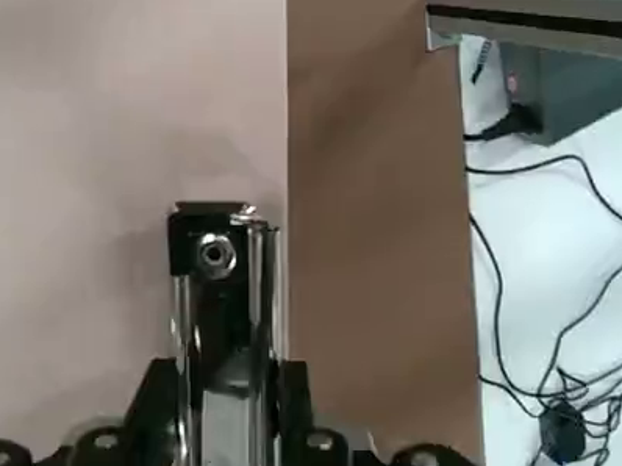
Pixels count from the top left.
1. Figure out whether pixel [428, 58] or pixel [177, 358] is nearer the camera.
Pixel [177, 358]
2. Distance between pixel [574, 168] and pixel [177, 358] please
Approximately 708 mm
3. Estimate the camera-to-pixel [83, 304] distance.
Approximately 153 mm
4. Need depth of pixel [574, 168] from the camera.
Approximately 749 mm
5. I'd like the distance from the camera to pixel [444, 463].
Approximately 105 mm
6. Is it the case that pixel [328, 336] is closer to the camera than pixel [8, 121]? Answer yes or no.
No
